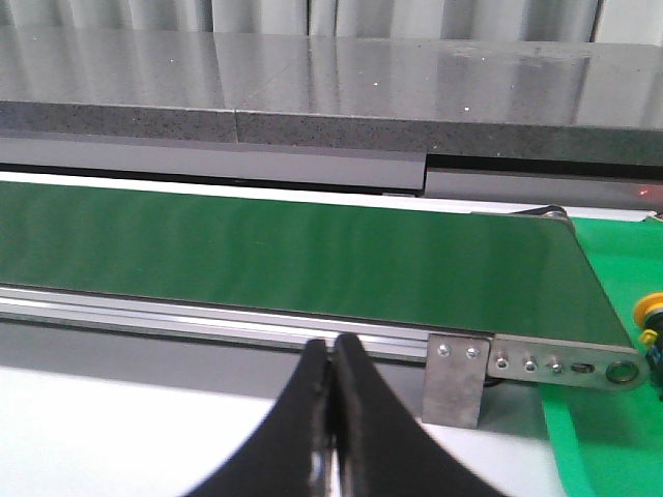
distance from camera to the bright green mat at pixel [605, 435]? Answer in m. 0.306 m.
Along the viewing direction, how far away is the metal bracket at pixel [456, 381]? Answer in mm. 299 mm.
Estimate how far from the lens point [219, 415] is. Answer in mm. 323 mm.
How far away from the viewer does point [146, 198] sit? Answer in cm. 44.1 cm.
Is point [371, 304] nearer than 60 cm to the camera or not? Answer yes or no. Yes.
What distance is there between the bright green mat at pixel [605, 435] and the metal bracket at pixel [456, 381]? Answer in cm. 9.7 cm.
